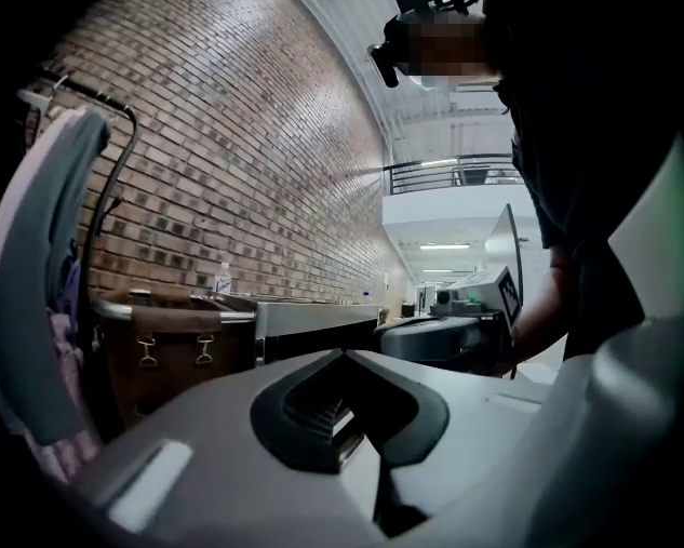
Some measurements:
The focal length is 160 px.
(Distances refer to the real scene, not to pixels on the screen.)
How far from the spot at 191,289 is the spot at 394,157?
5.21 meters.
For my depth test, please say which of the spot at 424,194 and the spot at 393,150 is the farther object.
The spot at 393,150.
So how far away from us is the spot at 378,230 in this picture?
2.69 meters.
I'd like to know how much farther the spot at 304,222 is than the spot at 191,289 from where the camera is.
0.60 meters.
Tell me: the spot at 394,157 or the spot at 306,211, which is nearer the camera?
The spot at 306,211.
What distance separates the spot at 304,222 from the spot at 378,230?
1.85 meters.
